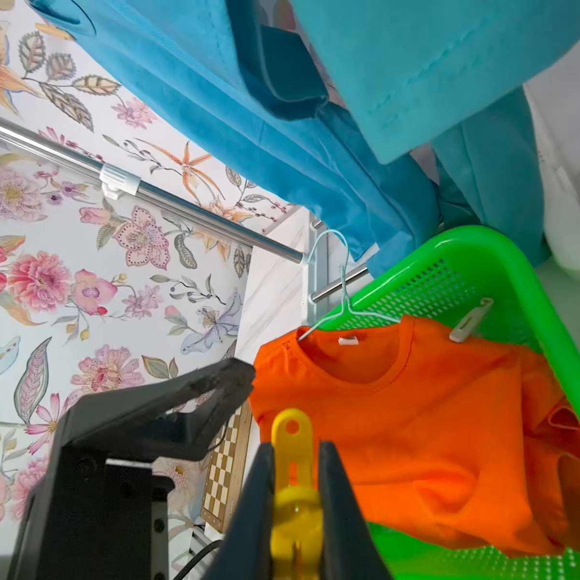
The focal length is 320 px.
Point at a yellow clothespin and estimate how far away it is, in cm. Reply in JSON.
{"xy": [297, 540], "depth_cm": 7.0}
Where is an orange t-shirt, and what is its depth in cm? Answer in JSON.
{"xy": [474, 466], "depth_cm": 24.6}
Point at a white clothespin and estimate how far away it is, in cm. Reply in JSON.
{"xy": [471, 321], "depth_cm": 31.9}
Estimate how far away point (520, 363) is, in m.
0.252
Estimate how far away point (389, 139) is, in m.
0.112
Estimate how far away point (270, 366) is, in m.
0.476
